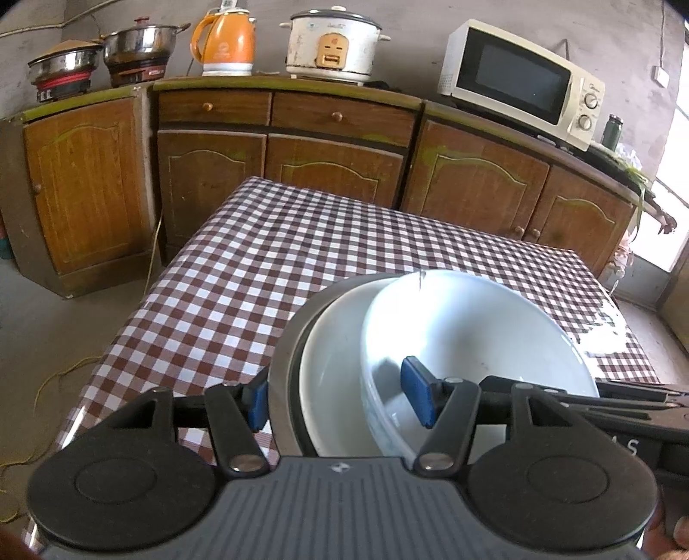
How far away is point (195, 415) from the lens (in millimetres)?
88

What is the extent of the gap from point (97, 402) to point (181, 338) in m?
0.123

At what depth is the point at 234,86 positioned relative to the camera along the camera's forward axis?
68.2cm

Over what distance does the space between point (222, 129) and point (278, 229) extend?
0.467 metres

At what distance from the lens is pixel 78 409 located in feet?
0.717

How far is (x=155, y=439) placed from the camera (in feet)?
0.201

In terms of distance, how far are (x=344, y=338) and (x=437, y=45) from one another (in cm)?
127.3

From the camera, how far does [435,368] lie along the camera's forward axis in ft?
0.553

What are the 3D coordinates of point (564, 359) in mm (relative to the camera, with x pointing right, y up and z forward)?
(121, -37, 143)

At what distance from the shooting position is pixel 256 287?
1.365 ft

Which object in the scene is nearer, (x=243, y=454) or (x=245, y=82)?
(x=243, y=454)

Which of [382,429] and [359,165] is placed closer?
[382,429]

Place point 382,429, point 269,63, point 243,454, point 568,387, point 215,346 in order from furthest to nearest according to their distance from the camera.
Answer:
point 269,63, point 215,346, point 568,387, point 382,429, point 243,454

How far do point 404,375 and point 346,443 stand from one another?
4.4 cm

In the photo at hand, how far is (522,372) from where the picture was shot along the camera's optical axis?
0.156m

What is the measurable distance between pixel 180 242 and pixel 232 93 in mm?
541

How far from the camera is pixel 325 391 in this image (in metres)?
0.112

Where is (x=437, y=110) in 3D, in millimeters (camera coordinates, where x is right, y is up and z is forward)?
(229, 442, 668)

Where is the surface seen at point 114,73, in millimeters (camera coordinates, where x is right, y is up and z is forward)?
(-782, 747, 686)

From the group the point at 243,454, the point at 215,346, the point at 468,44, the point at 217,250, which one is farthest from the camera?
the point at 468,44

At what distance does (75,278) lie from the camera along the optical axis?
2.717 ft

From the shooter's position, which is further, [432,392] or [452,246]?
[452,246]
